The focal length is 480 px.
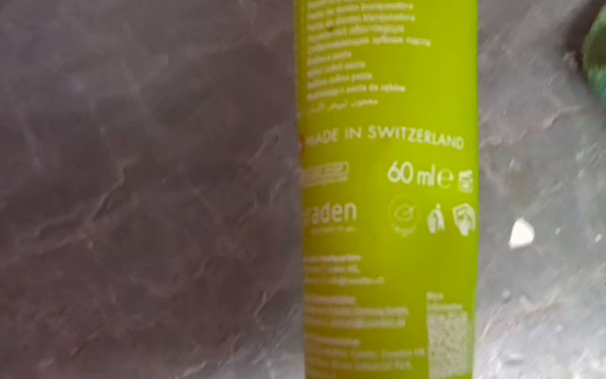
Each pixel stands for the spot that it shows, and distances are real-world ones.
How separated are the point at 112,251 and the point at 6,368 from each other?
0.05 m

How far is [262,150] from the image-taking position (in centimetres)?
16.1

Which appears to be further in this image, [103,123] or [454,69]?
[103,123]

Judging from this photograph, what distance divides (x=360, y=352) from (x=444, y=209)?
26 mm

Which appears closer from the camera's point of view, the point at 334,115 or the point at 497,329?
the point at 334,115

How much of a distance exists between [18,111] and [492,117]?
152 mm

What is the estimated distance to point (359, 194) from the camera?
78mm

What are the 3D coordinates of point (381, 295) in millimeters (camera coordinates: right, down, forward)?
(13, 16, 76)

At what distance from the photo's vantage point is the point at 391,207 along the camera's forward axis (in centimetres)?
7.7

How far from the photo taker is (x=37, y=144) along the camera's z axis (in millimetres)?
168

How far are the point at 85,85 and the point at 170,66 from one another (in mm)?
27

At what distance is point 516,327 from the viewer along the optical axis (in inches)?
6.07

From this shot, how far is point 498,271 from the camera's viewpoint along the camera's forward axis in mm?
155

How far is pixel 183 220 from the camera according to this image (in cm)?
16.4

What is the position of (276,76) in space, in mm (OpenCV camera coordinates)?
(-7, -35, 161)

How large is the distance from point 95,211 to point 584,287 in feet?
0.54

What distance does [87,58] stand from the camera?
166 mm

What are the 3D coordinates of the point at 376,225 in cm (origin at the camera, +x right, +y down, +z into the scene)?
(1.2, 0.5, 7.7)

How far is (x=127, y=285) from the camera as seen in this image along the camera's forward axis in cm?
16.6

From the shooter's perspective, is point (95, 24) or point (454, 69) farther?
point (95, 24)

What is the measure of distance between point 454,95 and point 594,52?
10.5 centimetres
